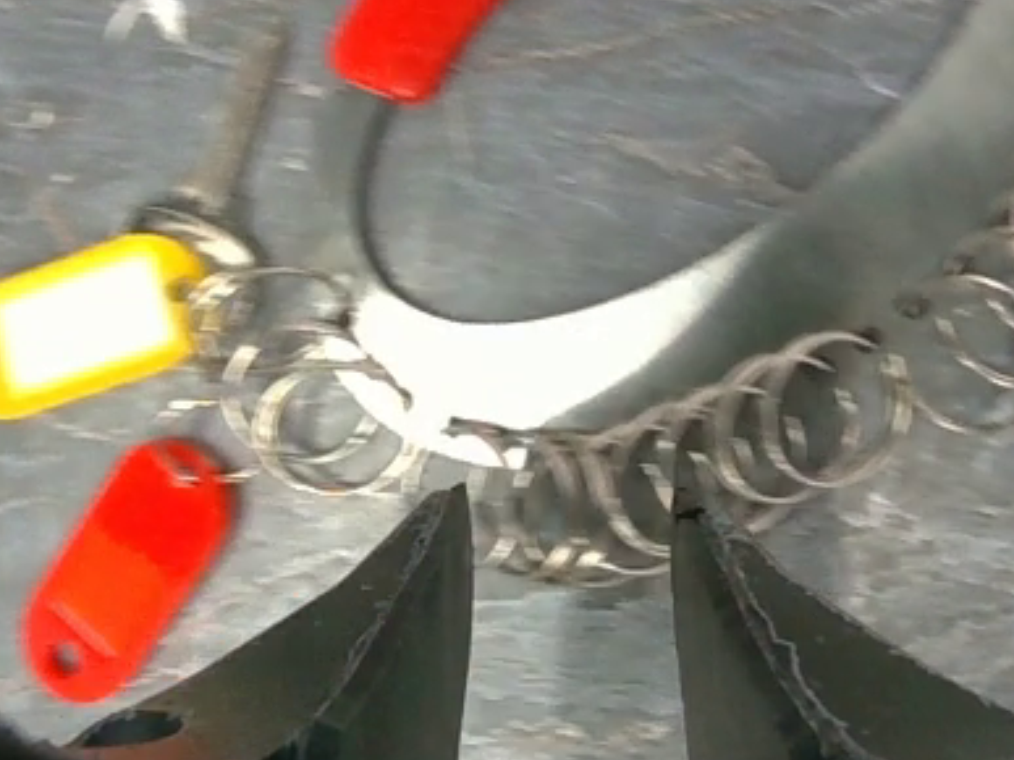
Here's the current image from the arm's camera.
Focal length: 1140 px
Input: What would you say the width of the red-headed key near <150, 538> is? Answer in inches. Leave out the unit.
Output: 0.8
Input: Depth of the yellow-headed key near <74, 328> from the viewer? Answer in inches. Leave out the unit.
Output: 7.0
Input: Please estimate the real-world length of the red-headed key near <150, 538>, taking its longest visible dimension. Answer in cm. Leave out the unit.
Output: 4.9
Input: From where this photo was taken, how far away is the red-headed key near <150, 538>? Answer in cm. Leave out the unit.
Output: 18.1
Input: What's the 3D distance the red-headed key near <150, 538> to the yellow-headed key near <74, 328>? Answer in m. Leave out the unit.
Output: 0.035
